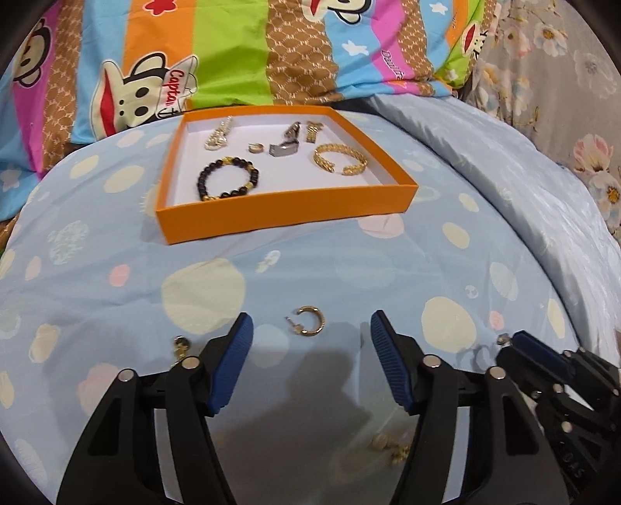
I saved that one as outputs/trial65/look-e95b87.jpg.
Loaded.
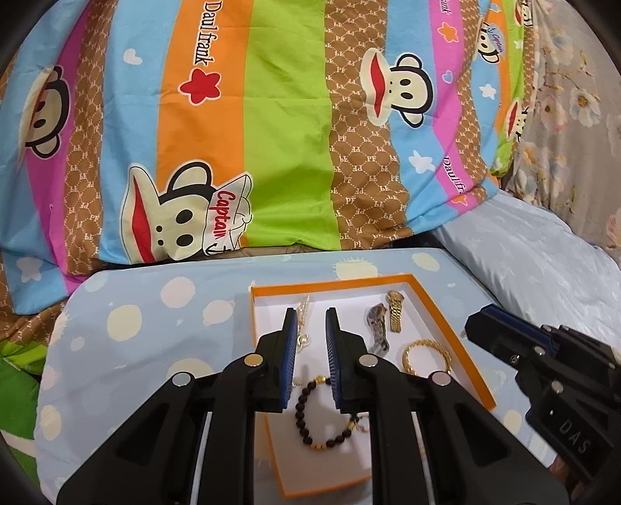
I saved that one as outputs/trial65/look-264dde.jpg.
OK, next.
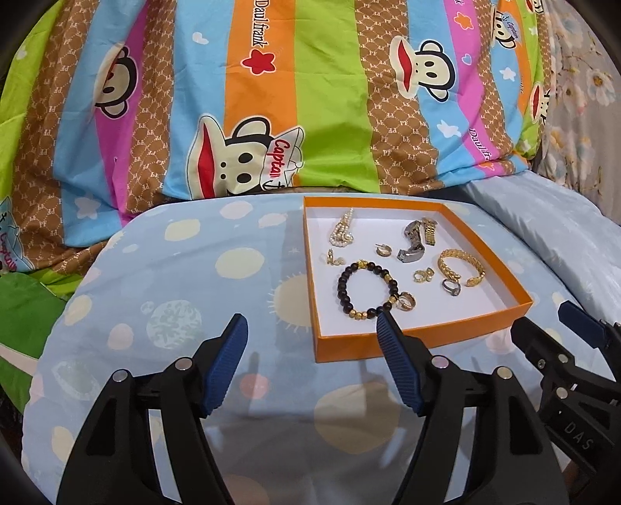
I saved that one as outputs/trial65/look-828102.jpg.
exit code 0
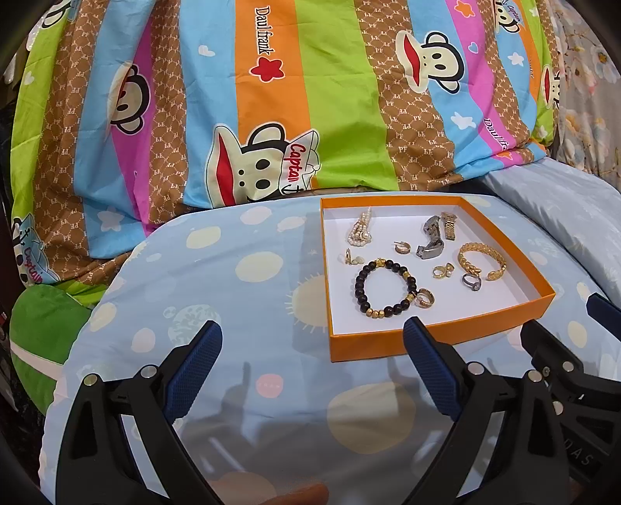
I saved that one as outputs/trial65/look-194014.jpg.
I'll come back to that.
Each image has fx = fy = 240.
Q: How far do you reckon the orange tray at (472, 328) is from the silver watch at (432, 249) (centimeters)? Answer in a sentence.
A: I'd say 10.9 cm.
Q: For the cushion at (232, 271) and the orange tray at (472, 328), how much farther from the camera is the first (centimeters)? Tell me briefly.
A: 10.5 cm behind.
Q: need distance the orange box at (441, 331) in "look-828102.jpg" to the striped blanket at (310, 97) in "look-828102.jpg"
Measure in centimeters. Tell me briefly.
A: Roughly 43.1 cm in a straight line.
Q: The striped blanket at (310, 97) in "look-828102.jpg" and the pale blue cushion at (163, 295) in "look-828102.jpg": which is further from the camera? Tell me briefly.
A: The striped blanket, I'd say.
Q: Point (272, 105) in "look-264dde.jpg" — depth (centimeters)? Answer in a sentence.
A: It's roughly 32.9 cm from the lens.
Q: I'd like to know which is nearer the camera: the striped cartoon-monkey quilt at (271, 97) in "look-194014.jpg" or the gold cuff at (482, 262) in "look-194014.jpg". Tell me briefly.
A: the gold cuff
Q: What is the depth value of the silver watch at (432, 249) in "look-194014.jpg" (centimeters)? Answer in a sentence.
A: I'd say 22.6 cm.
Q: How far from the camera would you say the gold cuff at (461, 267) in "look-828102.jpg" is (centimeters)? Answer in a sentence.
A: Its depth is about 23.7 cm.
